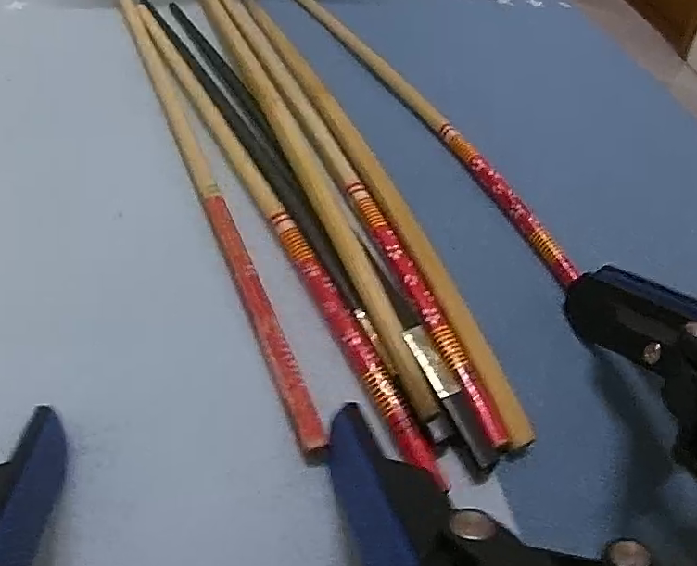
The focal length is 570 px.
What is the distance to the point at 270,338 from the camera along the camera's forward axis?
0.448 ft

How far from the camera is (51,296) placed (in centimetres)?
13.3

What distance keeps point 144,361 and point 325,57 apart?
15.9 centimetres

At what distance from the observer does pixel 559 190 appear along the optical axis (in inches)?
8.15

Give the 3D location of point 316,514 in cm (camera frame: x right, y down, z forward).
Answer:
(-0.5, 5.0, 11.7)

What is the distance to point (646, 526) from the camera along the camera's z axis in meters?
0.131

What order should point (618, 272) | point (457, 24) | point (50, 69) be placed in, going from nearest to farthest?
point (618, 272), point (50, 69), point (457, 24)

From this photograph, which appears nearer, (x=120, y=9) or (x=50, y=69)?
(x=50, y=69)

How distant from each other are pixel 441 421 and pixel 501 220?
8.3cm

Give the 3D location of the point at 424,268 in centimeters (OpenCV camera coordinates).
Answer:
(2.1, -0.4, 15.9)

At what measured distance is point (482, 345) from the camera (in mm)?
145

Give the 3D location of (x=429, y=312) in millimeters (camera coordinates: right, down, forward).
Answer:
(22, 8, 149)

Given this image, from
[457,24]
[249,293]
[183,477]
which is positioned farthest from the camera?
[457,24]

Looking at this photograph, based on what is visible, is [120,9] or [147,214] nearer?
[147,214]

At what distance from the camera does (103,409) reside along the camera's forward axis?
0.389 feet

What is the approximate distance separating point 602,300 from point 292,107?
0.404 ft

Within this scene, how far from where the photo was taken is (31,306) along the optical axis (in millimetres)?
130

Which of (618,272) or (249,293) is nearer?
(249,293)

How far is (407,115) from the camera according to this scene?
0.702 feet

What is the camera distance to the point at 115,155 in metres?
0.169

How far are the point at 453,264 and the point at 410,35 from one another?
0.144 m

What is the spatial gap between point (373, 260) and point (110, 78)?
12.7cm

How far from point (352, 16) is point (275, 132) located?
0.382ft
